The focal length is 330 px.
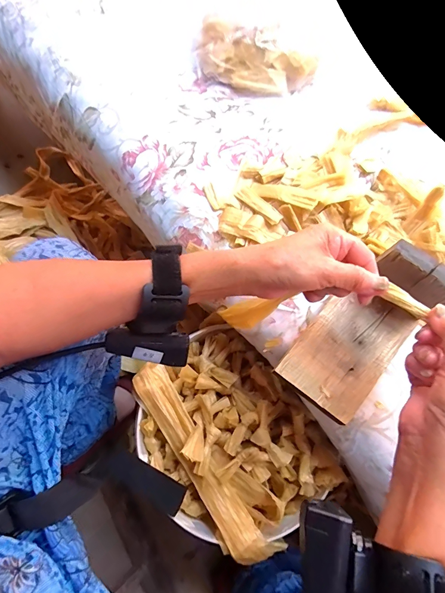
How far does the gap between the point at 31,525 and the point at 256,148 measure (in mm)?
459

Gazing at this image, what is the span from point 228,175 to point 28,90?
40.2cm

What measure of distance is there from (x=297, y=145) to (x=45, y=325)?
0.37 metres

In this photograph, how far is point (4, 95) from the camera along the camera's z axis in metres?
0.84

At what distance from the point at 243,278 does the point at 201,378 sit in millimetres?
205

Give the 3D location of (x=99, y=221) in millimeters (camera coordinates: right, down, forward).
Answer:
(-267, -162, 725)

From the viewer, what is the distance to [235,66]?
0.47 m

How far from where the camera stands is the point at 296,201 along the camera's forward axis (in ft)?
1.22

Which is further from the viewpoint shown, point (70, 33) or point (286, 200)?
point (70, 33)

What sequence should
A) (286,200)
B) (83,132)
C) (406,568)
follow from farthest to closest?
1. (83,132)
2. (286,200)
3. (406,568)

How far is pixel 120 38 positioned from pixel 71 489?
597 mm

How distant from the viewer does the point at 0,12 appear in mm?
527

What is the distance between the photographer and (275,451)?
1.276 ft

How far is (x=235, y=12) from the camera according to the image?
0.48m

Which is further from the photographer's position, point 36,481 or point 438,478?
point 36,481

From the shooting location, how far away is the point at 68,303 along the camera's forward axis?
24.4 cm

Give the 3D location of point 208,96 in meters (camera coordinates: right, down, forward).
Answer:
(-0.019, -0.277, 0.463)

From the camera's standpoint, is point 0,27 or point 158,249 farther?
point 0,27

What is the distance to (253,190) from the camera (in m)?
0.40

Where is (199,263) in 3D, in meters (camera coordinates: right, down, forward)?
(-0.018, -0.025, 0.255)

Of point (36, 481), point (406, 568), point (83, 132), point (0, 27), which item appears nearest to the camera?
point (406, 568)

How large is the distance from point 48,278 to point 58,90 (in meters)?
0.39

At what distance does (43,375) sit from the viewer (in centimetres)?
29.0
